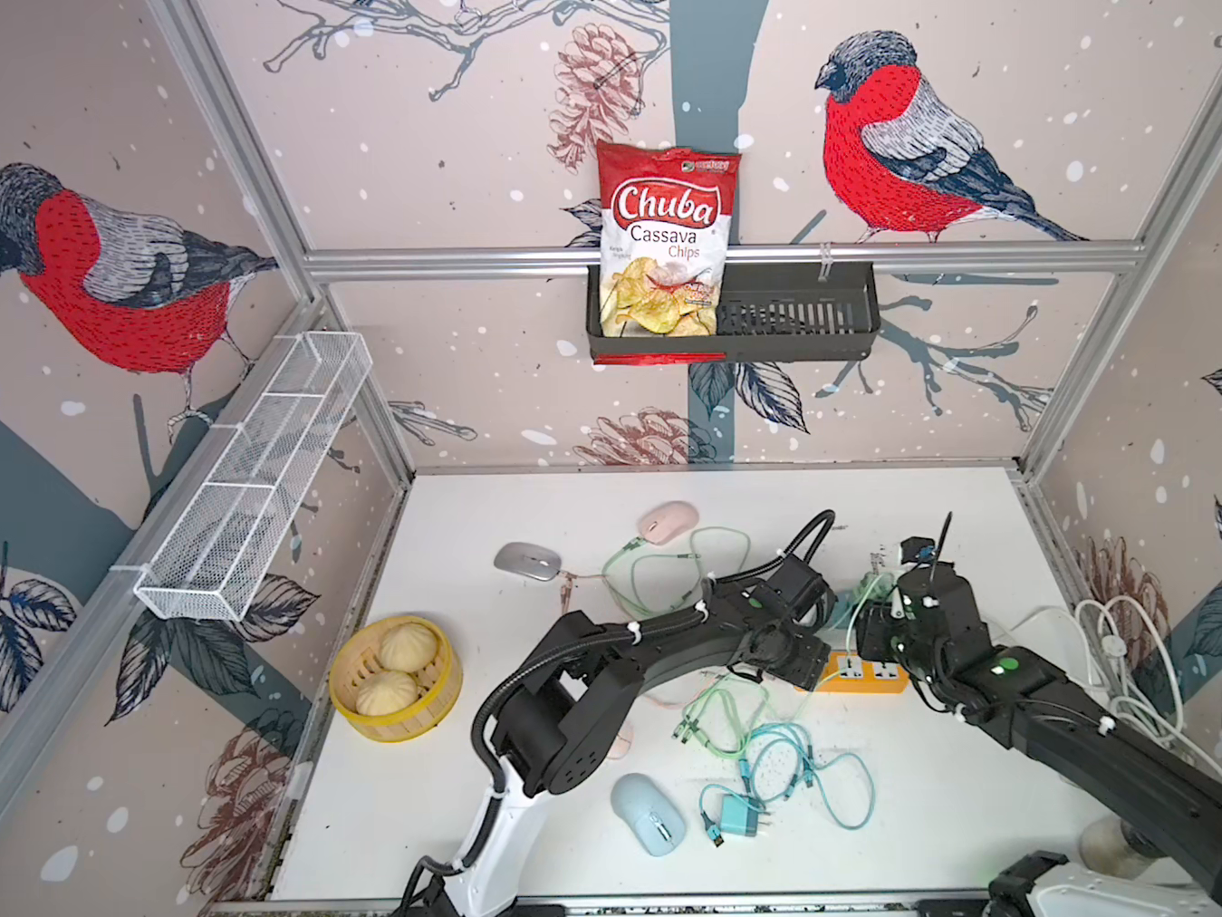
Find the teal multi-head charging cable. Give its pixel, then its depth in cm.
(778, 763), 88.0 cm
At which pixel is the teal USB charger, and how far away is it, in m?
(745, 815), 0.812 m
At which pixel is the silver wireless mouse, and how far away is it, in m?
(536, 562), 1.080 m
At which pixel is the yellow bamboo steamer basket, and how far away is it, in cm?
(396, 678), 90.6 cm
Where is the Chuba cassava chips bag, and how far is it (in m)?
(668, 211), 0.844 m
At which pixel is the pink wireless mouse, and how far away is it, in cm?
(662, 522), 111.5 cm
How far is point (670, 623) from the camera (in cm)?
61.9
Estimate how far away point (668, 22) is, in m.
0.771
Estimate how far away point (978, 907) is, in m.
0.759
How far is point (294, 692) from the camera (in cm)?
95.2
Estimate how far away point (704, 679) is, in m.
0.955
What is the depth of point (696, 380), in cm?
115.0
